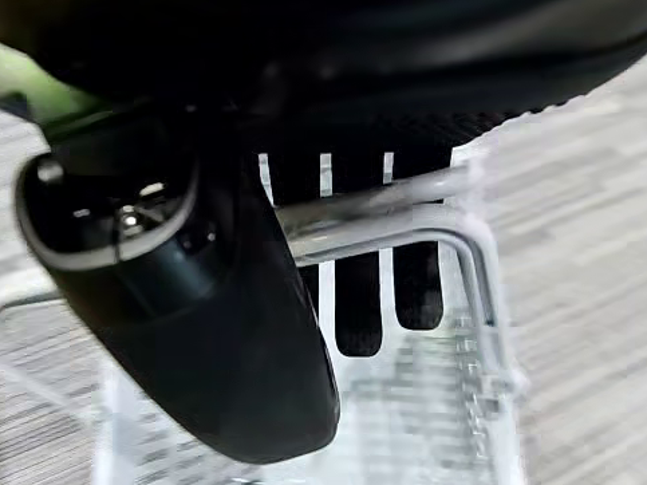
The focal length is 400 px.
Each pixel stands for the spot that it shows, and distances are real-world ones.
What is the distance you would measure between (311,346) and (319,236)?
2.7 cm

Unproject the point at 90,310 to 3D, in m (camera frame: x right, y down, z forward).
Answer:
(-0.033, 0.010, 0.058)

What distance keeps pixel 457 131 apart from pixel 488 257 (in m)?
0.042

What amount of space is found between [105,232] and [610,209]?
913 mm

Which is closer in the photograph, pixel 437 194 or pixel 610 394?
pixel 437 194

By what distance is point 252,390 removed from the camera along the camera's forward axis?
7.5 cm

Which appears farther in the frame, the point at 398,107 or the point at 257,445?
the point at 257,445

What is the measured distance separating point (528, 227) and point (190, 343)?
80.3 cm

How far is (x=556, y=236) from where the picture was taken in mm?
743

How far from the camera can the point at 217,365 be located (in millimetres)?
68

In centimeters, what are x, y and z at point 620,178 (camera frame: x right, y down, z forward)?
(58.4, -12.3, 80.7)

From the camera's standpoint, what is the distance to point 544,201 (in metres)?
0.788

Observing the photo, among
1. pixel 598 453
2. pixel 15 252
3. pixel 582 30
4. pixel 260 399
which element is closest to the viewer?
pixel 582 30

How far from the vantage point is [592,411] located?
22.53 inches

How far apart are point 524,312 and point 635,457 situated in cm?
24.2

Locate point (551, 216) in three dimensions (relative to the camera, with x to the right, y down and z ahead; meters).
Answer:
(0.428, -0.048, 0.768)

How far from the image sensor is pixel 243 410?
7.7 centimetres

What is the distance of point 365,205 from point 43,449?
0.716 metres

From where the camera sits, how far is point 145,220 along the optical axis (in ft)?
0.183

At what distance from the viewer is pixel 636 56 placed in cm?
5.8

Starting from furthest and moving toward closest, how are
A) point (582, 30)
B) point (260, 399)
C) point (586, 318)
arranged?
point (586, 318)
point (260, 399)
point (582, 30)

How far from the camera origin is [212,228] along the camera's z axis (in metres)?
0.058

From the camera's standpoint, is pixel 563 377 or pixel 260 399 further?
pixel 563 377
